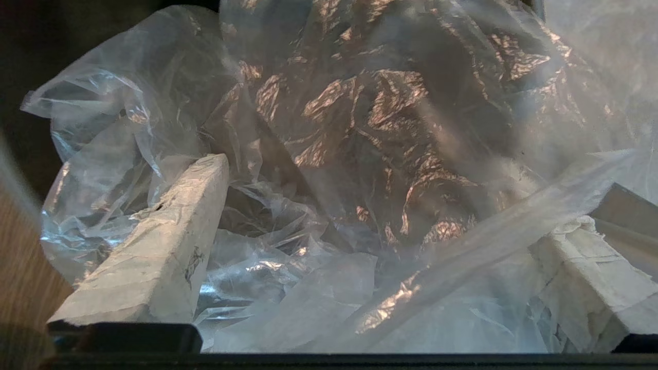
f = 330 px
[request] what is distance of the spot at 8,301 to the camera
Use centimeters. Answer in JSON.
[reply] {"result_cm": 37.9}
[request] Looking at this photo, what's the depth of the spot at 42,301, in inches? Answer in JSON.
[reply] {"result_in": 15.3}
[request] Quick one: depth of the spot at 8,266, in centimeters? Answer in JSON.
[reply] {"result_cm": 37.1}
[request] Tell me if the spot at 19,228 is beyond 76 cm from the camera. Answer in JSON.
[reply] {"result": false}
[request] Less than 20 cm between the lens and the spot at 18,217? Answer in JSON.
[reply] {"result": false}
